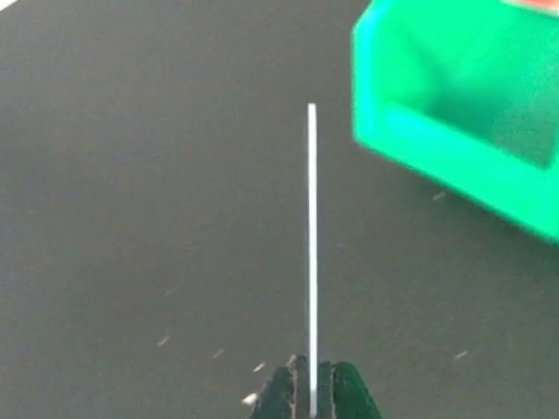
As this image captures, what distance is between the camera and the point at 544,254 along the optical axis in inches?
10.87

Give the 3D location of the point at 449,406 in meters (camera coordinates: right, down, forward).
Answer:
(0.079, 0.092, 0.277)

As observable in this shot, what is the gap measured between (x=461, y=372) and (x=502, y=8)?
7.96 inches

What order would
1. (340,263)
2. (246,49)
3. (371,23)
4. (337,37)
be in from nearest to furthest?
(371,23) < (340,263) < (337,37) < (246,49)

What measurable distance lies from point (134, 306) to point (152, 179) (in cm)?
9.7

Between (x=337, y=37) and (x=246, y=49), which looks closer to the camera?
(x=337, y=37)

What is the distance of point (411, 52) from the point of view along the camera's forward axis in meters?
0.301

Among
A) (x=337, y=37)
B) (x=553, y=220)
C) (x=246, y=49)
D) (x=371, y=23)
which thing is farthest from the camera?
(x=246, y=49)

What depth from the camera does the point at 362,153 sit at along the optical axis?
0.353 meters

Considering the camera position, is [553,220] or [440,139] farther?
[440,139]

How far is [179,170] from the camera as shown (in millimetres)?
436

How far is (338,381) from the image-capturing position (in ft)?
0.275

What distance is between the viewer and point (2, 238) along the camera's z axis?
0.535 metres

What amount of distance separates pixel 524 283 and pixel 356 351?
0.092 meters

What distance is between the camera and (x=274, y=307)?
35.0 cm

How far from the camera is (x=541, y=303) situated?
270 mm

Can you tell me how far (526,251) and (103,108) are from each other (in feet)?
1.237

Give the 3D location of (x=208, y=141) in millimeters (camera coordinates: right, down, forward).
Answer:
(-51, -49, 430)

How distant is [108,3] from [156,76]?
141mm

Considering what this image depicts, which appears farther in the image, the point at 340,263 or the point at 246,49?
the point at 246,49

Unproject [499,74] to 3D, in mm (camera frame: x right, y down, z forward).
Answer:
(120, -74, 318)

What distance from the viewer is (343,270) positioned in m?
0.334

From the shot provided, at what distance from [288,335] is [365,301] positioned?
50 mm
